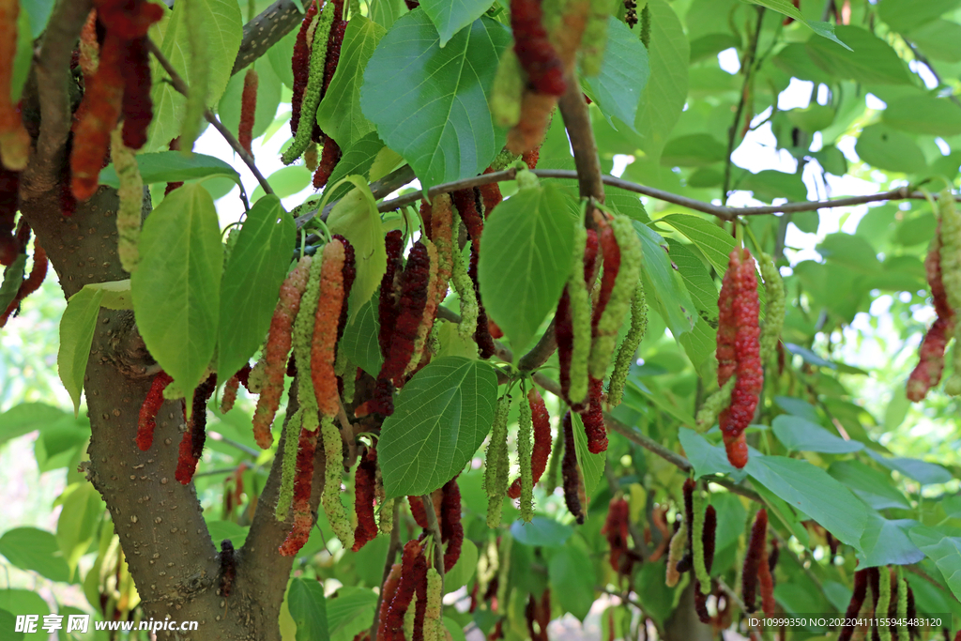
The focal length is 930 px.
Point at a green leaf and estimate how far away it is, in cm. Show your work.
Pixel: (181, 284)
Endpoints: (185, 185), (189, 409)
Span in pixels = sqrt((189 - 185)**2 + (409 - 185)**2) = 224 px
Real span ~ 11.1 cm
Depth = focal length * real span / span in pixels = 930 * 11.1 / 224 = 46.1 cm
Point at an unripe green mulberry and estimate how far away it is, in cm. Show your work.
Pixel: (617, 295)
Endpoints: (598, 377), (633, 224)
Span in pixels = sqrt((633 - 598)**2 + (377 - 224)**2) = 157 px
Real span ~ 7.1 cm
Depth = focal length * real span / span in pixels = 930 * 7.1 / 157 = 42.1 cm
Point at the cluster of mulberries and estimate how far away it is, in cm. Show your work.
Pixel: (738, 351)
Endpoints: (738, 466), (739, 249)
Span in pixels = sqrt((739 - 738)**2 + (466 - 249)**2) = 217 px
Real span ~ 10.1 cm
Depth = focal length * real span / span in pixels = 930 * 10.1 / 217 = 43.3 cm
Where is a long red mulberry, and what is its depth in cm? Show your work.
Pixel: (538, 443)
Endpoints: (519, 497), (536, 389)
Span in pixels = sqrt((536 - 519)**2 + (497 - 389)**2) = 109 px
Real span ~ 7.7 cm
Depth = focal length * real span / span in pixels = 930 * 7.7 / 109 = 65.7 cm
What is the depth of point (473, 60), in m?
0.545
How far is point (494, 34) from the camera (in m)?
0.554
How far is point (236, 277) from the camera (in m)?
0.475
